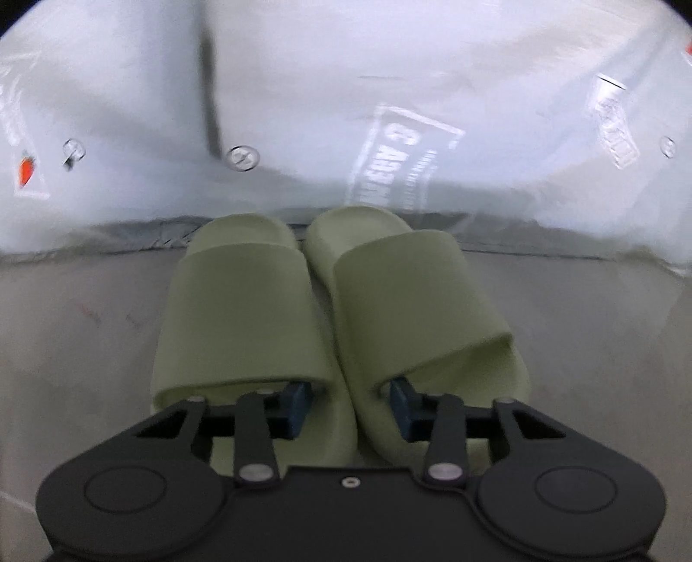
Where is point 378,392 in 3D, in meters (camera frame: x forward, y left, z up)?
(0.134, -0.012, -0.040)

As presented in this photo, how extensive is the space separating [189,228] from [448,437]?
267mm

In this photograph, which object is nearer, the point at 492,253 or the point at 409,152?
the point at 492,253

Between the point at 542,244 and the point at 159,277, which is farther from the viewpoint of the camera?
the point at 542,244

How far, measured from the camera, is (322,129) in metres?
0.27

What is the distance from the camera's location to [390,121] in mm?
269

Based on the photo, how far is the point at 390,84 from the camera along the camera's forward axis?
9.56 inches

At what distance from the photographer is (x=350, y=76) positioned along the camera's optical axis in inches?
9.33

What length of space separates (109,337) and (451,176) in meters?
0.33

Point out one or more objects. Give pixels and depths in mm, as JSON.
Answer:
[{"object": "white printed sheet", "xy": [389, 87], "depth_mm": 245}]

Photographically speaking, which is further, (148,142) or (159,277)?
(148,142)

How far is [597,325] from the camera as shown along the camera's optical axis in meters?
0.18

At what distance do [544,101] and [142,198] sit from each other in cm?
44.2

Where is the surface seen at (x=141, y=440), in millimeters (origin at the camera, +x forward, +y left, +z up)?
(60, 51, -34)

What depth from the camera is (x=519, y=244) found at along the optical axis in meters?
0.26

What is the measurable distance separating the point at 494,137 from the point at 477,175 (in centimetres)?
4.7

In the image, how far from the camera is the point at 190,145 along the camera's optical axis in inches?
10.42

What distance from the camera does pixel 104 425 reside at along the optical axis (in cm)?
11.4
